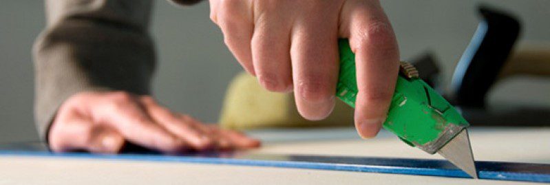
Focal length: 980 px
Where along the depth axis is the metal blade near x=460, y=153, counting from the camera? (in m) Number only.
0.527
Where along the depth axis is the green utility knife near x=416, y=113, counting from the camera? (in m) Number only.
0.519
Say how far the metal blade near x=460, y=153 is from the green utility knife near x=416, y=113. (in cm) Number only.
3.4
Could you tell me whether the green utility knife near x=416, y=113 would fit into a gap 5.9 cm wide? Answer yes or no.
Yes.
